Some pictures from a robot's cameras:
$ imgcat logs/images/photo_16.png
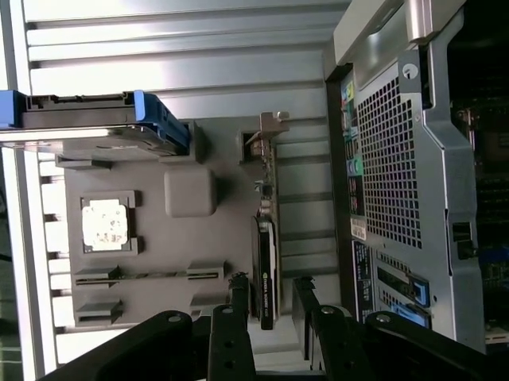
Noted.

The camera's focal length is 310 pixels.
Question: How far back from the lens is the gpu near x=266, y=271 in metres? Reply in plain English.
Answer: The gpu near x=266, y=271 is at a depth of 0.249 m.

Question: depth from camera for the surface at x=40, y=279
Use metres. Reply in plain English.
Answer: Along the camera's viewing axis, the surface at x=40, y=279 is 0.328 m out.

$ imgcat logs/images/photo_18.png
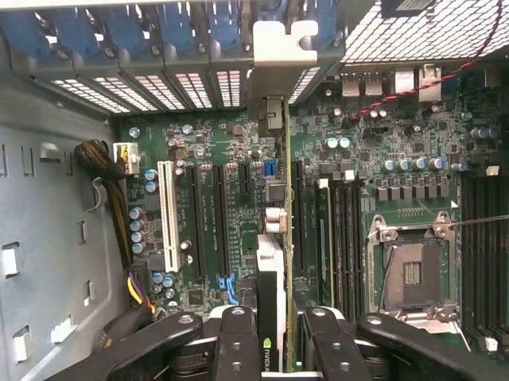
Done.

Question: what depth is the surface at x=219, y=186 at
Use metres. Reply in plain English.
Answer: The distance between the lens and the surface at x=219, y=186 is 0.245 m.

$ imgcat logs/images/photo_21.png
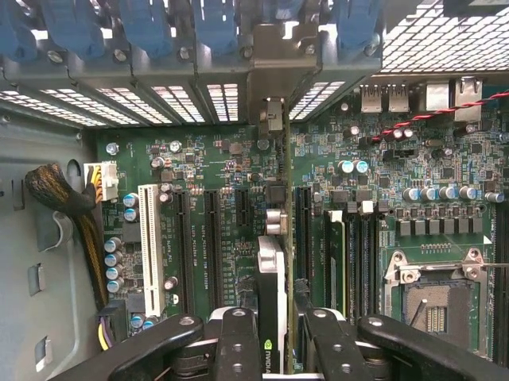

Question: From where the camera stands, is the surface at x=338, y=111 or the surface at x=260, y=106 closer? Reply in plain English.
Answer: Checking the surface at x=338, y=111 against the surface at x=260, y=106, the one with less depth is the surface at x=260, y=106.

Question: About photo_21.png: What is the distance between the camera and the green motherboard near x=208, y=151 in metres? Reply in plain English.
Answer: The scene depth at the green motherboard near x=208, y=151 is 0.211 m.

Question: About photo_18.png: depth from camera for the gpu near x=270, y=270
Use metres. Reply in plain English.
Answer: Measured from the camera, the gpu near x=270, y=270 is 0.127 m away.

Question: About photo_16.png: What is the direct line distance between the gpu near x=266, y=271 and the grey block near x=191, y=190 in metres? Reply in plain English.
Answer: The distance separating the gpu near x=266, y=271 and the grey block near x=191, y=190 is roughly 0.104 m.

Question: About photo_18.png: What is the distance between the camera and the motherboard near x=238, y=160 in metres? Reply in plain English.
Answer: The distance between the camera and the motherboard near x=238, y=160 comes out to 0.252 m.

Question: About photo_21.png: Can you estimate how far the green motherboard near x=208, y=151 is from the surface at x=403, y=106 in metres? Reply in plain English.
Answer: Between the surface at x=403, y=106 and the green motherboard near x=208, y=151, the distance is 0.129 m.

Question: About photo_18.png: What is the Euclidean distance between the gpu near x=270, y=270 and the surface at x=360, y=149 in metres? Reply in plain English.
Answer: The distance separating the gpu near x=270, y=270 and the surface at x=360, y=149 is roughly 0.166 m.

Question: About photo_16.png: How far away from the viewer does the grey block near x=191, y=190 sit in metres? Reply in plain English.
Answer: The photo places the grey block near x=191, y=190 at a depth of 0.182 m.

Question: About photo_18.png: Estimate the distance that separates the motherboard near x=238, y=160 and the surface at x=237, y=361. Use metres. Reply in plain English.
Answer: The surface at x=237, y=361 lies at a distance from the motherboard near x=238, y=160 of about 0.189 m.

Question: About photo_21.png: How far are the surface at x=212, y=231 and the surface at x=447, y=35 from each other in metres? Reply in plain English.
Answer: From the surface at x=212, y=231 to the surface at x=447, y=35 it is 0.165 m.

